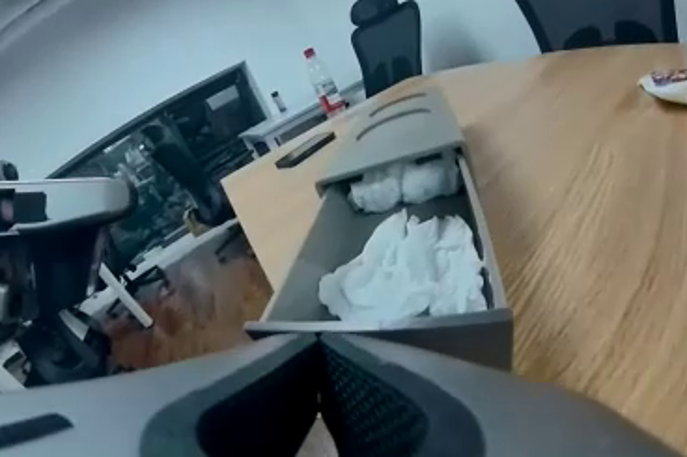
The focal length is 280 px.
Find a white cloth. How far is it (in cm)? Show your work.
Position in the image: (379, 191)
Edges: (349, 198), (458, 171)
Apparent size = √((458 - 349)² + (198 - 171)²) = 112 px
True size ≈ 8.3 cm
Distance from the camera = focal length × true size / apparent size = 280 × 8.3 / 112 = 20.8 cm
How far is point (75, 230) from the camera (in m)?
0.15
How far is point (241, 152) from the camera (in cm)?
279.9
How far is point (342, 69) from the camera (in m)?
2.50
